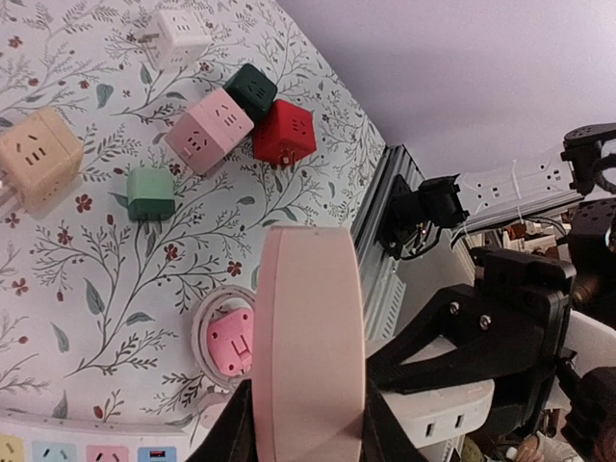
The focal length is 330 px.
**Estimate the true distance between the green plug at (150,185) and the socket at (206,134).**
0.071 m

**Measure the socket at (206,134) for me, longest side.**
0.079 m

